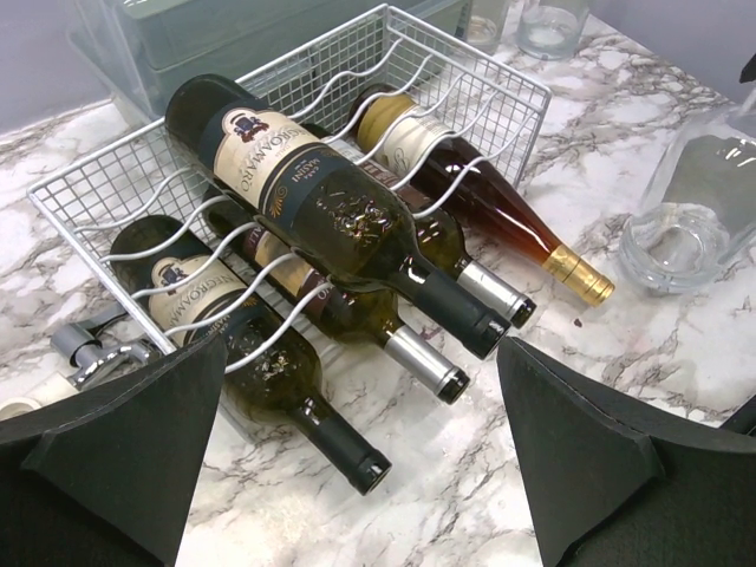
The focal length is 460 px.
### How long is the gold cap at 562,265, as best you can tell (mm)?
approximately 63 millimeters

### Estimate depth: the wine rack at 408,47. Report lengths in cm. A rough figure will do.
approximately 49 centimeters

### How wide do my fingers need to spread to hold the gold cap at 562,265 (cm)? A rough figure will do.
approximately 3 centimeters

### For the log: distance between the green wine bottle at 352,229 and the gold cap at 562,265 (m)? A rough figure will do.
approximately 0.24 meters

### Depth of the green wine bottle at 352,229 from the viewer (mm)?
approximately 288 millimeters

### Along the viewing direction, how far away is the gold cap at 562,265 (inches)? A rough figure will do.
approximately 17 inches

